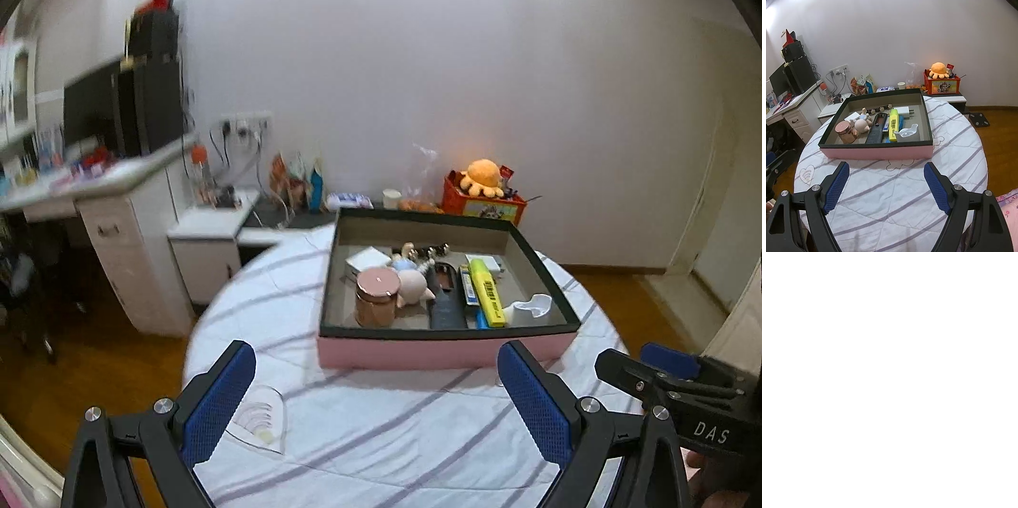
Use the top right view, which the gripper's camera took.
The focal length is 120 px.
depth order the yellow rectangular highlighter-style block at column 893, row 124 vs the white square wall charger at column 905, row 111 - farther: the white square wall charger
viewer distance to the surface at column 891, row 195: 8 in
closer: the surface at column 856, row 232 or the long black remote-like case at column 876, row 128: the surface at column 856, row 232
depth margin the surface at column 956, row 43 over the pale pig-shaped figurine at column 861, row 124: 22 in
